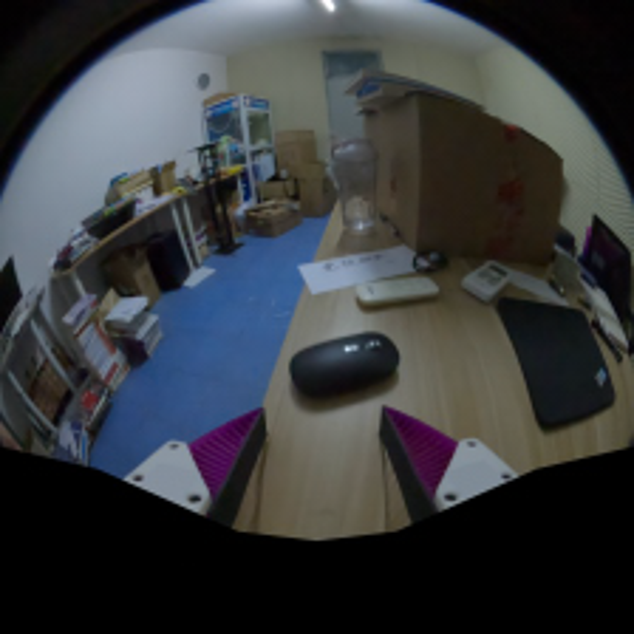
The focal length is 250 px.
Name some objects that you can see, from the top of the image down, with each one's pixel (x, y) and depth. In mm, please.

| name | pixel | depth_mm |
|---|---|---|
| large cardboard box | [292, 148] | 2535 |
| clear glass pitcher | [355, 159] | 397 |
| large cardboard box | [318, 193] | 2792 |
| large cardboard box | [275, 219] | 2388 |
| black speaker | [165, 253] | 1628 |
| large cardboard box | [128, 270] | 1387 |
| white paper sheet | [335, 273] | 386 |
| white calculator | [488, 278] | 320 |
| white power strip | [394, 290] | 316 |
| book stack | [140, 332] | 1164 |
| black computer mouse | [341, 366] | 212 |

